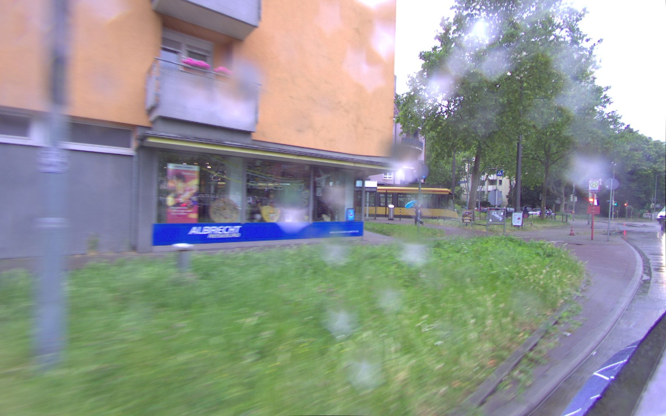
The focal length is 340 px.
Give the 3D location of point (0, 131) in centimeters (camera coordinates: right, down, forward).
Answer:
(-703, -150, 738)

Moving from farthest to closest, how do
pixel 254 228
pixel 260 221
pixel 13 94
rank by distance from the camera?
pixel 260 221 > pixel 254 228 > pixel 13 94

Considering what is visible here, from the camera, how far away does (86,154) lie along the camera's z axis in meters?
7.98

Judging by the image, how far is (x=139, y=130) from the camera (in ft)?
28.1

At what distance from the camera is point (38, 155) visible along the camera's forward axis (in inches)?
294

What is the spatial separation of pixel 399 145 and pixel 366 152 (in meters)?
32.4

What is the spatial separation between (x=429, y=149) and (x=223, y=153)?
20.2 meters

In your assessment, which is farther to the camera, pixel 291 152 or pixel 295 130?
pixel 295 130

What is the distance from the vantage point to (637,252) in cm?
1218

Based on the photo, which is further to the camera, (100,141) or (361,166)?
(361,166)

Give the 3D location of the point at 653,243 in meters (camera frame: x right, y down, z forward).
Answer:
(15.71, 1.82, 16.63)

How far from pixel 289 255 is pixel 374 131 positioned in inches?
295

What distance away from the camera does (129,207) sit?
854cm

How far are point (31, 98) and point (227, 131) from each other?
4058 mm

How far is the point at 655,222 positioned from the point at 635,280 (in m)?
82.5

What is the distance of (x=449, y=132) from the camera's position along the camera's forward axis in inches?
889

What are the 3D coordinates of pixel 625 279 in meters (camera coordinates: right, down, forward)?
(6.25, 1.54, 7.24)

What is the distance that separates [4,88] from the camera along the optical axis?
23.2 ft

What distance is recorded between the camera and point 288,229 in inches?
433

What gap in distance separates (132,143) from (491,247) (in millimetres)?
9558

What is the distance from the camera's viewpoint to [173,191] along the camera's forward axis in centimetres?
929

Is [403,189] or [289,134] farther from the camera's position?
[403,189]

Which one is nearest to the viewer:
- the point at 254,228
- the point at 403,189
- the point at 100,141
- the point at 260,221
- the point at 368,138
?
the point at 100,141
